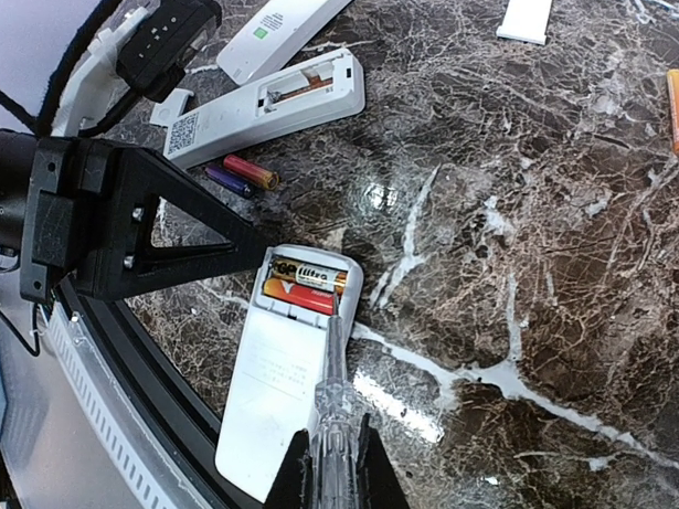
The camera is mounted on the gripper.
How far back from the lens is pixel [494, 222]?
a. 0.074 metres
b. 0.155 metres
b
How far back from the lens is pixel [552, 342]?
a. 0.070 metres
b. 0.135 metres
b
How far back from the lens is pixel [69, 191]?
a. 0.116 metres
b. 0.066 metres
a
How far back from the lens is pixel [338, 125]?
a. 0.085 metres
b. 0.202 metres
c. 0.131 metres
b
How far back from the lens is pixel [30, 378]?
a. 0.178 metres
b. 0.358 metres
c. 0.088 metres
d. 0.721 metres
b
How far back from the lens is pixel [591, 282]?
a. 0.051 metres
b. 0.131 metres
c. 0.032 metres
d. 0.082 metres
b
what is distance of pixel [316, 454] to the camera
a. 0.039 metres
b. 0.020 metres
c. 0.078 metres
c
Give an estimate of the distance between pixel [494, 222] and pixel [30, 378].
a. 0.335 metres
b. 0.539 metres
c. 0.865 metres
d. 0.209 metres
b
